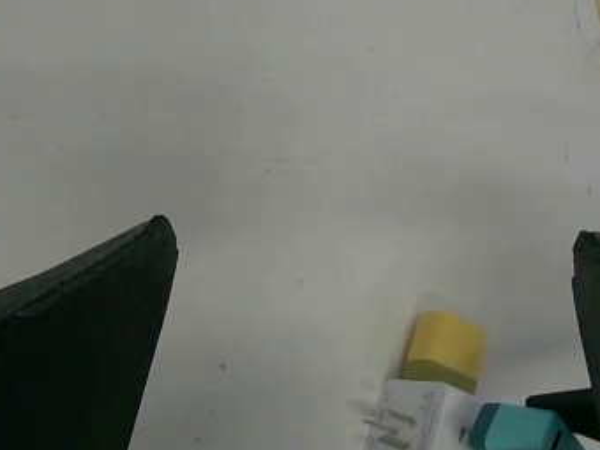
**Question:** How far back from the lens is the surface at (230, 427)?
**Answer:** 376 mm

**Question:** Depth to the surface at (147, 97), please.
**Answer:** 375 mm

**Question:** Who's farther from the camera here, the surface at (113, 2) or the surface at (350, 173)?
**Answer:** the surface at (350, 173)

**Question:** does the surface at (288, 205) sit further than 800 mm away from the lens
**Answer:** no

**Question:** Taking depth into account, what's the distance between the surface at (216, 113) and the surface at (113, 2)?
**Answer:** 79 mm

